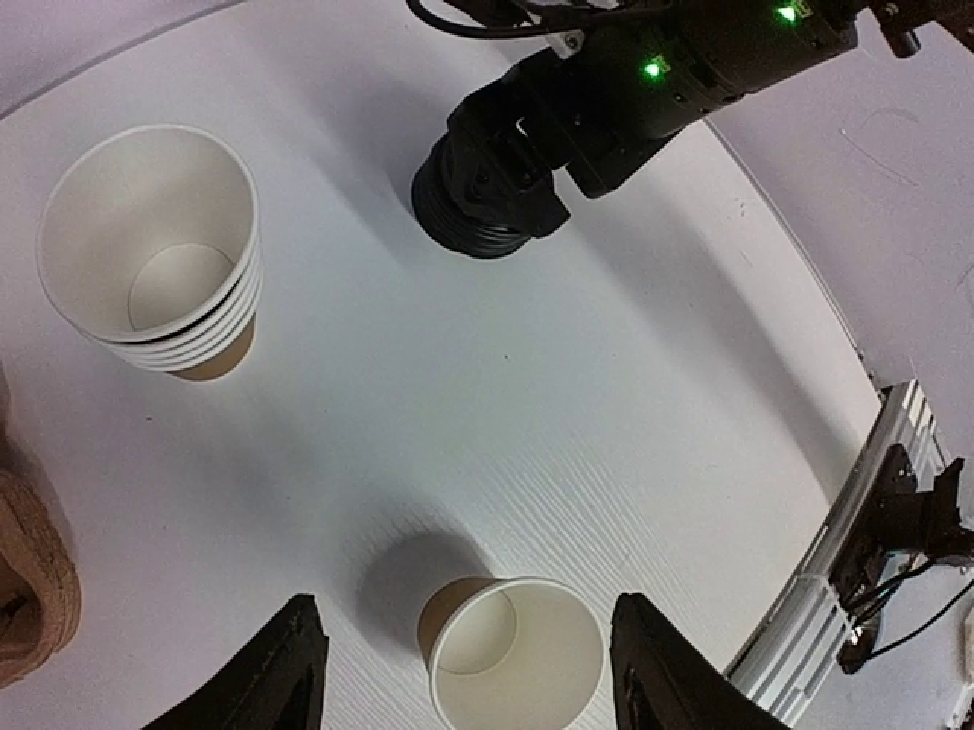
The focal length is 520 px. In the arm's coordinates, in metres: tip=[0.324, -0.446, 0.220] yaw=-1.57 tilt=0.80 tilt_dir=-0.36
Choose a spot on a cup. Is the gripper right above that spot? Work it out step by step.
Cup: at (512, 650)
Where the gripper would land: (350, 546)
Error right in the image ≈ 0.100 m
Error up in the image ≈ -0.068 m
Image right, in the arm's axes = (cos(yaw), sin(yaw)) = (cos(-1.57), sin(-1.57)) = (0.001, -1.000)
Image up, in the arm's axes = (-sin(yaw), cos(yaw)) = (1.000, 0.001)
Move = error right · image right + error up · image up = 0.100 · (0.001, -1.000) + (-0.068) · (1.000, 0.001) = (-0.068, -0.100) m
Goal = tip + move = (0.324, -0.446) + (-0.068, -0.100) = (0.256, -0.546) m
Length of the move = √((-0.068)² + (-0.100)²) = 0.121 m
Lined up (within 0.02 m)? 0.121 ≥ 0.02, so no
